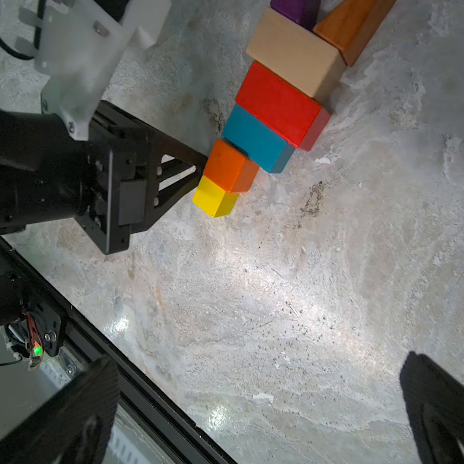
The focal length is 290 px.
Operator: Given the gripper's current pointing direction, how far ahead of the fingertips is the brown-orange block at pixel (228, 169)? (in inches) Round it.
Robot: 6 inches
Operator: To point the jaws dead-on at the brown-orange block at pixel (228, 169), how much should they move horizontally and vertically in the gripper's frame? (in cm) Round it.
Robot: left by 2 centimeters, then up by 3 centimeters
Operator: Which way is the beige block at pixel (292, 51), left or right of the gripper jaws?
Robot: right
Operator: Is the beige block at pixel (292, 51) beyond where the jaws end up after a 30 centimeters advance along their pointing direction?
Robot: no
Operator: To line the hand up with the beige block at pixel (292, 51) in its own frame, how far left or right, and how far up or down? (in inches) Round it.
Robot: right by 1 inch, then up by 4 inches
